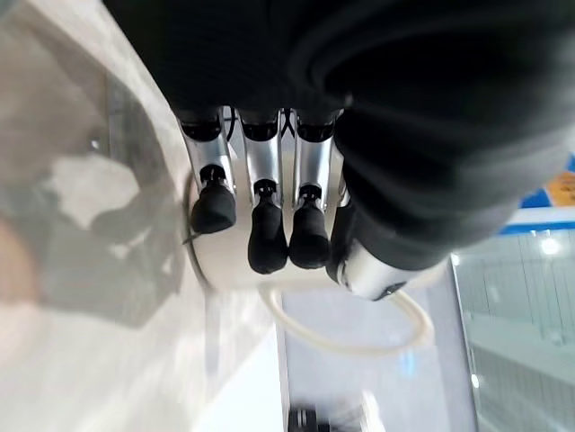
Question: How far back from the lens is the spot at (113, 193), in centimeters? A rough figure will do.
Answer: 10cm, roughly.

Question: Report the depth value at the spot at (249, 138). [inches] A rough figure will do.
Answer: About 5in from the camera.

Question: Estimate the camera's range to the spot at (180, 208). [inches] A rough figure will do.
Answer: Close to 6in.

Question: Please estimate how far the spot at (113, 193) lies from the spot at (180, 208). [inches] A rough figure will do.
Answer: Around 2in.

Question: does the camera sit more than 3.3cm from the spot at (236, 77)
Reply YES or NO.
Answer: YES

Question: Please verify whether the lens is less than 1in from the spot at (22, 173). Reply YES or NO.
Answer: NO

